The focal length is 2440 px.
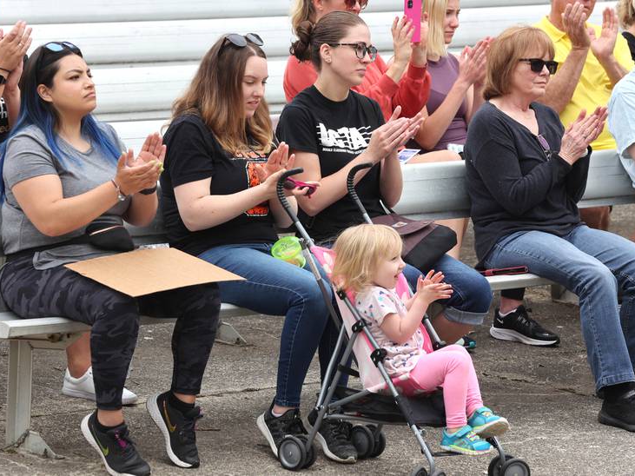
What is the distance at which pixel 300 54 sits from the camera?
1063 cm

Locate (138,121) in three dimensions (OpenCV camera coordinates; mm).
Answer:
(-1084, -707, 14746)

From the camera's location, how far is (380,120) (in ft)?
34.0

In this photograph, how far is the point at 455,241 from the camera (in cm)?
972

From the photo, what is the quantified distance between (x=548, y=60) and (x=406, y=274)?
1642mm

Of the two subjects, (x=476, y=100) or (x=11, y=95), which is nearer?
(x=11, y=95)

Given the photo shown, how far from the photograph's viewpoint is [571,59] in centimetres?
1206

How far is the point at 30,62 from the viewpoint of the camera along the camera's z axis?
8.80m

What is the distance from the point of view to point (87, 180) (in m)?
8.68

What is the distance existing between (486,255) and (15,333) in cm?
296

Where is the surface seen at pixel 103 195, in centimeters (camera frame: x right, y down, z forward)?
(-72, -15, 822)

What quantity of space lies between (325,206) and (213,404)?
94 cm

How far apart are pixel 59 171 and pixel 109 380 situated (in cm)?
93

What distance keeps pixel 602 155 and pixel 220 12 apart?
20.3 ft

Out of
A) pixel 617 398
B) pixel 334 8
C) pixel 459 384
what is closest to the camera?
pixel 459 384

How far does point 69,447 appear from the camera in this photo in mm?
8724

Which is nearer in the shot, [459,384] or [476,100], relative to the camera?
[459,384]

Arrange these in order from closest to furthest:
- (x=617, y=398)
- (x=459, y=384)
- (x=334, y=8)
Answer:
(x=459, y=384) < (x=617, y=398) < (x=334, y=8)

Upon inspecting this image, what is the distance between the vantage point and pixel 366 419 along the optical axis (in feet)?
27.1

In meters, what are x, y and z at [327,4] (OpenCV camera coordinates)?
(0.05, -1.13, 11.80)

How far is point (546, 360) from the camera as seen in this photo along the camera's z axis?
37.7 ft

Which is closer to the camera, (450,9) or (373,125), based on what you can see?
(373,125)

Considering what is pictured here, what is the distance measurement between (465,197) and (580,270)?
1252 mm
